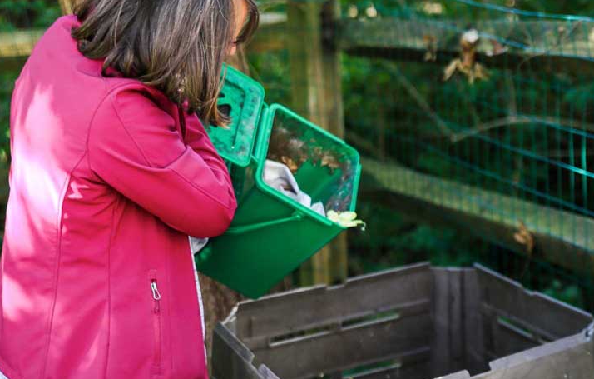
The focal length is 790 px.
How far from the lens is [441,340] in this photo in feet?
8.30

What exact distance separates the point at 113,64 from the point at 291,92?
1881mm

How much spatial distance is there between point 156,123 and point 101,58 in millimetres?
189

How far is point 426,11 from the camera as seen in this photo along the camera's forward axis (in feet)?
13.8

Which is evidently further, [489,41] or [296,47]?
[296,47]

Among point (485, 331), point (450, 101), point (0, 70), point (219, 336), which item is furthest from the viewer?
point (450, 101)

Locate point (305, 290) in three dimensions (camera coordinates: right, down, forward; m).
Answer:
(0.02, 0.29, 2.28)

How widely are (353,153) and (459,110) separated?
9.60 feet

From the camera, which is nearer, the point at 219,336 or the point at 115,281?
the point at 115,281

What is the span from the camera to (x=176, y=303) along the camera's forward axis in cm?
175

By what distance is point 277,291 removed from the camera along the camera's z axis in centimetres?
303

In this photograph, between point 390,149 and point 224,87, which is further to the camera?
point 390,149

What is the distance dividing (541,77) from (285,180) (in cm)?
281

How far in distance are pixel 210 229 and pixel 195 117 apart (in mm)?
270

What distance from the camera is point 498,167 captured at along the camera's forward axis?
14.6 ft

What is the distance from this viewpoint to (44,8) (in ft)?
15.9

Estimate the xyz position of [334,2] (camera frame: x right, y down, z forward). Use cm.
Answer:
(16, -77, 328)

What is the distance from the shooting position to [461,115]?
499cm

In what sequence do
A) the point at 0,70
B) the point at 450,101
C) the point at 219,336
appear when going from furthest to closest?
the point at 450,101
the point at 0,70
the point at 219,336

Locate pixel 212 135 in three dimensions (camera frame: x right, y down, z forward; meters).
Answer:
(-0.22, -0.14, 2.03)

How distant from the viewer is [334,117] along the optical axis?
131 inches

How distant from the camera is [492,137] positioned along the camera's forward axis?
4.58 m

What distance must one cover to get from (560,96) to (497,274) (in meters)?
2.29
